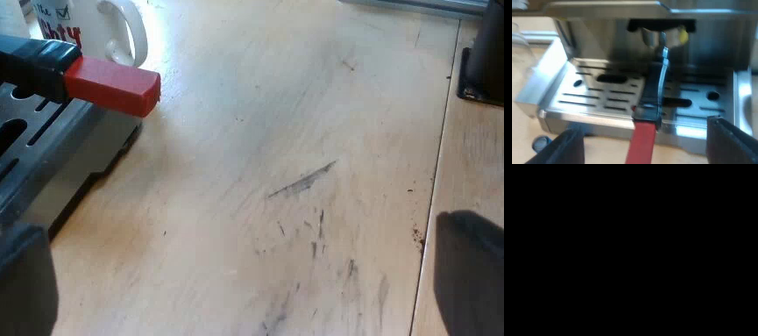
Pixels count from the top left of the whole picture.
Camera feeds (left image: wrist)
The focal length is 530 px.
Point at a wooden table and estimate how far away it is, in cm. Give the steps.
Pixel: (293, 134)
Endpoints: (131, 150), (431, 197)
Span in the image = √((431 − 131)² + (197 − 150)²) = 304 px
True span ≈ 24.3 cm
Distance = focal length × true span / span in the image = 530 × 24.3 / 304 = 42.4 cm
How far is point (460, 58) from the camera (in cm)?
53.1
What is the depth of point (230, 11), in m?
0.61
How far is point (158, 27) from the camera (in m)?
0.59
